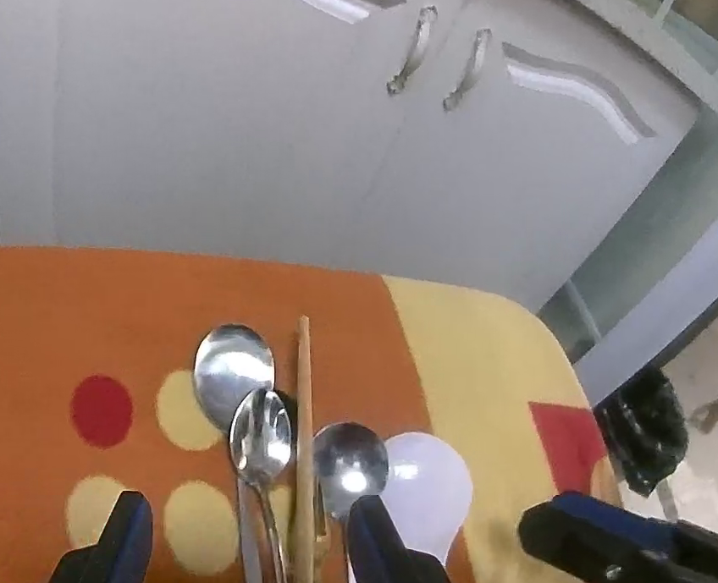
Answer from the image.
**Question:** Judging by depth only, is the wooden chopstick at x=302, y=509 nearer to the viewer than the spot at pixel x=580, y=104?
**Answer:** Yep.

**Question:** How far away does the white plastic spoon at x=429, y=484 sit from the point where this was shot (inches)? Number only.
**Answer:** 9.2

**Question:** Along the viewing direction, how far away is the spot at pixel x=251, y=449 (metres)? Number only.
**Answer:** 0.211

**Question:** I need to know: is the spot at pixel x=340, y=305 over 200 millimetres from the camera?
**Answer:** Yep.

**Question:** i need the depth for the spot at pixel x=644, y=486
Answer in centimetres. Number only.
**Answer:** 83.1

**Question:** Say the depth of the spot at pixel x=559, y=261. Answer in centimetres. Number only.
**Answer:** 86.7

